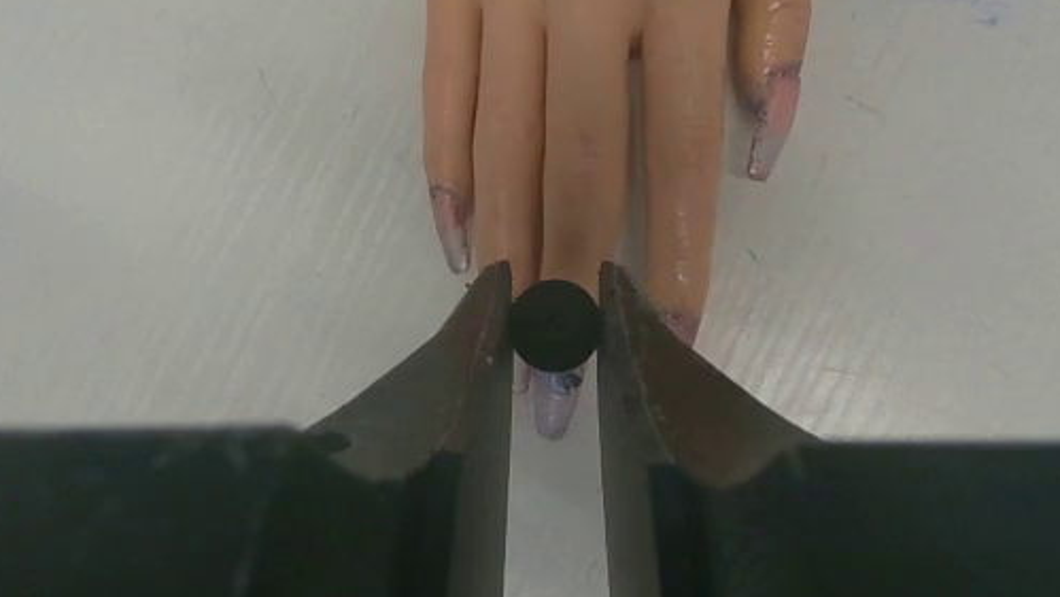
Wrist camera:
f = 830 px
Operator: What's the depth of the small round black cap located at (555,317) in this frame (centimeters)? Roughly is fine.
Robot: 13
